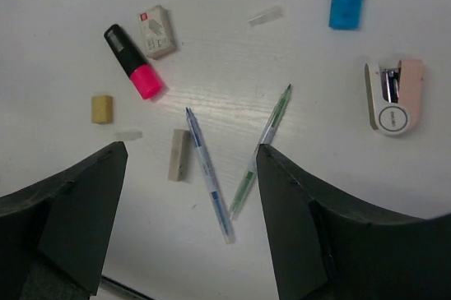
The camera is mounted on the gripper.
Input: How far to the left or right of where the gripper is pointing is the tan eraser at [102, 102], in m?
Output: 0.114m left.
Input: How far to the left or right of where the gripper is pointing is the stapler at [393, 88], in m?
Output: 0.163m right.
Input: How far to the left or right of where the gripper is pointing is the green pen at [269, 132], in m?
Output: 0.070m right.
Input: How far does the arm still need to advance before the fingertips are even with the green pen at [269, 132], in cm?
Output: ~10.5cm.
